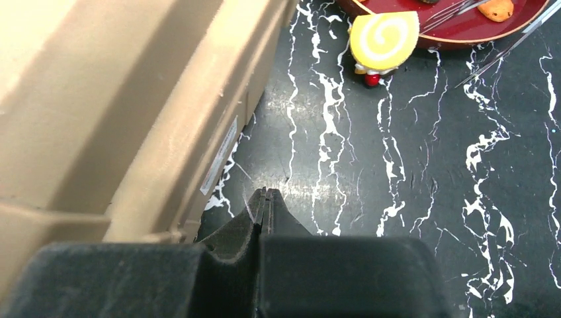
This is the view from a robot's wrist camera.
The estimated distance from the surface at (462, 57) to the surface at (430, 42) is 57 millimeters.
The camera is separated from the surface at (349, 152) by 273 millimeters.
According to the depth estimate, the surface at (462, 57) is 313 millimeters from the camera.
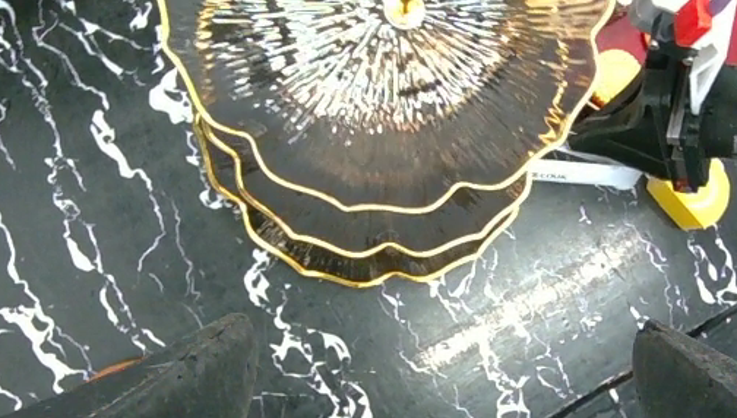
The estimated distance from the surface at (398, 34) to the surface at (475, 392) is 327 millimeters.
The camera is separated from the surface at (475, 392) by 494 millimeters.
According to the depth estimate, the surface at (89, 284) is 483 millimeters from the camera.
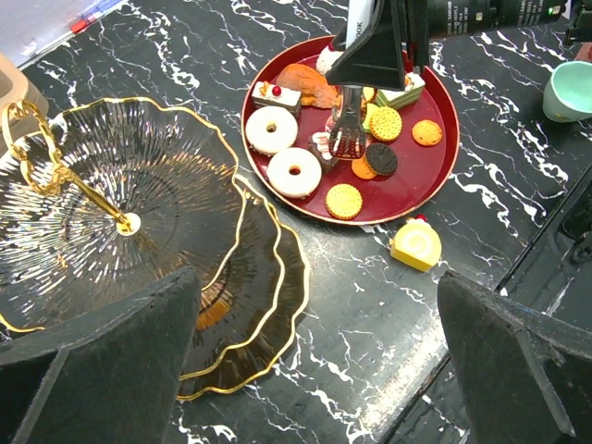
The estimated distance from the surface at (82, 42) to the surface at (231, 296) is 502 millimeters.
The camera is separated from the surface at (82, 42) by 627 millimeters.
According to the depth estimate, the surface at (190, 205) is 273 millimeters from the camera.
